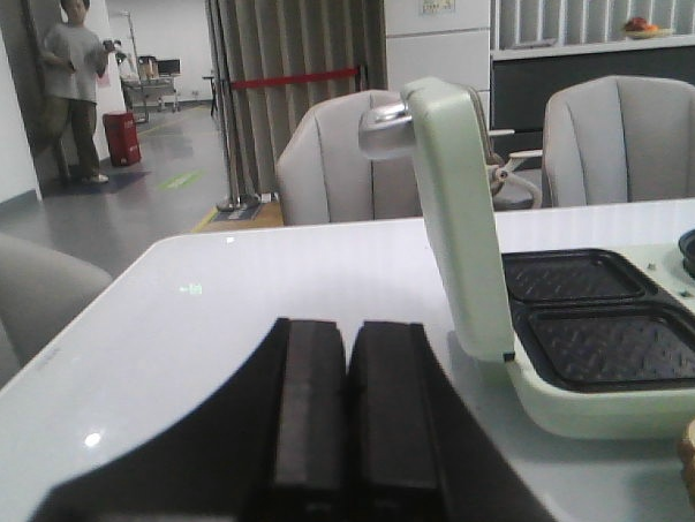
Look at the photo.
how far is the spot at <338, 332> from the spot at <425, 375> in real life Roughly 0.02 meters.
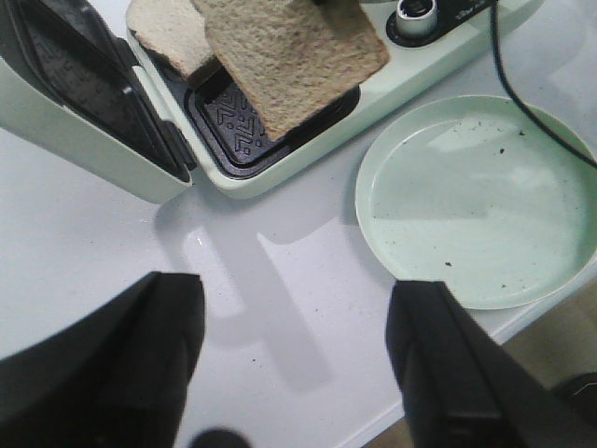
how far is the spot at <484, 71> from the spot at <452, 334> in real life Roughly 0.40 meters.
